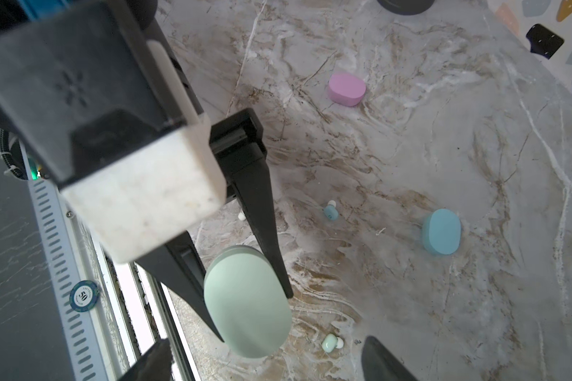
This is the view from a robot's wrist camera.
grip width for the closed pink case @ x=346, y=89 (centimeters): 6
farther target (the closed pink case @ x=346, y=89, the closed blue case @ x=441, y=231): closed pink case
